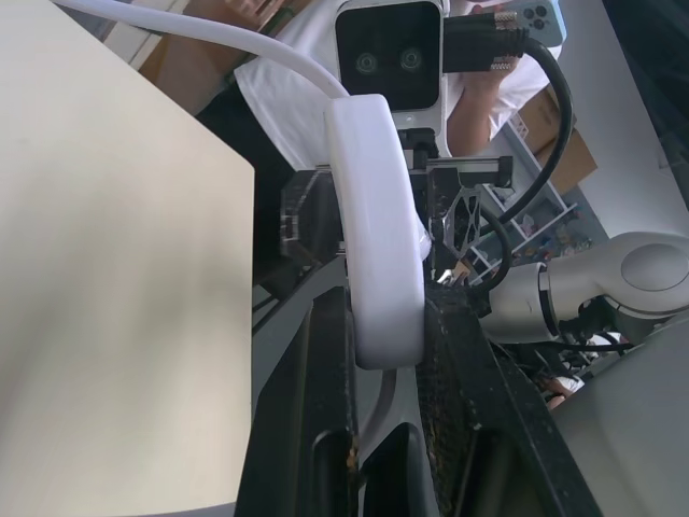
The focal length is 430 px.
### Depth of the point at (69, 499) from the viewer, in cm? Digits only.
20.2

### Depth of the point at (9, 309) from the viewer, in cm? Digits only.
23.6

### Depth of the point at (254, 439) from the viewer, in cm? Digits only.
6.0

